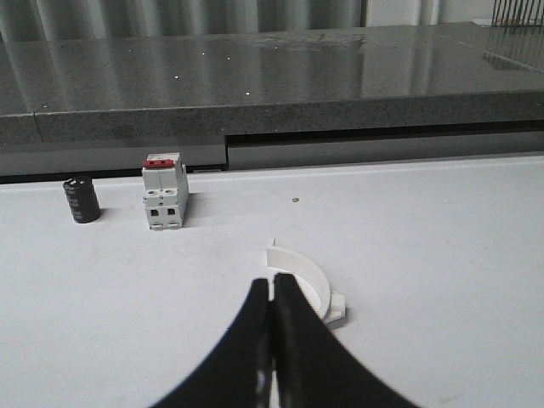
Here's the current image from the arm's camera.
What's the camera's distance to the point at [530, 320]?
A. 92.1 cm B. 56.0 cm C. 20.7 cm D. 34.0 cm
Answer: D
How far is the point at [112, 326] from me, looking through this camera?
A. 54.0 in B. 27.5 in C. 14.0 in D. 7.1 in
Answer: C
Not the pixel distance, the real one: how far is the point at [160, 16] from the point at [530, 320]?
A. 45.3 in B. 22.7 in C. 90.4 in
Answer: A
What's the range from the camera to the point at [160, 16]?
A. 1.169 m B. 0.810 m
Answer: A
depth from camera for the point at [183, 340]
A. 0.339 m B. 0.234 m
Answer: A
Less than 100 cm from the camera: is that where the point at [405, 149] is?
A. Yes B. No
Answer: A
